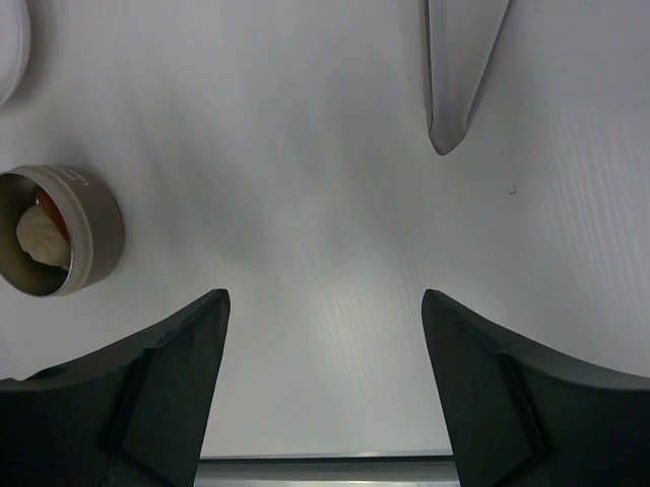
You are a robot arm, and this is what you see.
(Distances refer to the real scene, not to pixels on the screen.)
Give an estimate of the distance between pixel <324, 398> and pixel <400, 220>.
About 6.5 inches apart.
What distance separates pixel <377, 219> from the camera?
Its depth is about 11.3 inches.
Which is at a greater distance from the camera, pixel <519, 155> or pixel <305, 350>?
Pixel <305, 350> sits farther back.
What's the depth to pixel <400, 220>?
11.1 inches from the camera.
So which is further, pixel <352, 30> or pixel <236, 432>?
Pixel <236, 432>.
Compute the depth of pixel <324, 398> in camera coordinates.
It's about 13.2 inches away.
